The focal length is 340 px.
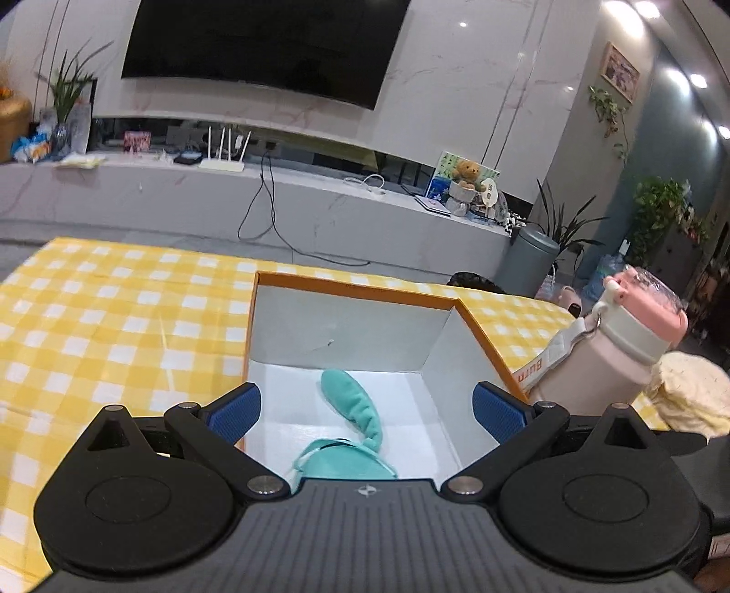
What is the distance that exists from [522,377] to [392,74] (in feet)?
5.186

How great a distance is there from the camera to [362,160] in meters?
1.612

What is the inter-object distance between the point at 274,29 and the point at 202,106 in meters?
0.483

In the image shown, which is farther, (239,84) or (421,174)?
(421,174)

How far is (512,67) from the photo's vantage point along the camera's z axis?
55.39 inches

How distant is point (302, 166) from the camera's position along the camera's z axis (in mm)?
1539

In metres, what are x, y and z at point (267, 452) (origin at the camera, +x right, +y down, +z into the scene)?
(-0.087, 0.130, 0.268)

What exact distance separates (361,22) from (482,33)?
66.1 cm

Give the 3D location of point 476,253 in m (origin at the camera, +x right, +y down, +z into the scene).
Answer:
(0.565, -0.255, 1.719)

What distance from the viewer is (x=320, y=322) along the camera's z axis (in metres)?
0.340

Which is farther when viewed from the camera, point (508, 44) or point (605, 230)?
point (605, 230)

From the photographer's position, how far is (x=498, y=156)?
171.2cm

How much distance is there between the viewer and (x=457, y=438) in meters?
0.327

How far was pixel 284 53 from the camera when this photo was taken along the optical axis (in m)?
1.133

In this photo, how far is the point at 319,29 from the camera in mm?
1097

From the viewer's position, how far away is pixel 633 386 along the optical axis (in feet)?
0.608

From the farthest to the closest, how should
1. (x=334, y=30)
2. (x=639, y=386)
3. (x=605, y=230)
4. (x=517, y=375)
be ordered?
(x=605, y=230) → (x=334, y=30) → (x=517, y=375) → (x=639, y=386)

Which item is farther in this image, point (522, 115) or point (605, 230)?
point (605, 230)

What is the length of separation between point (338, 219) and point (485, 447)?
1.311 metres

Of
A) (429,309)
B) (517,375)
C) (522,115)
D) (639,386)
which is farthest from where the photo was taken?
(522,115)

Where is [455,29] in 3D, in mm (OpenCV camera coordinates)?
(429, -1343, 1253)

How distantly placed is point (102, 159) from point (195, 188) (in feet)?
1.716

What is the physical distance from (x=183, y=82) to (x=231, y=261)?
1.286 meters
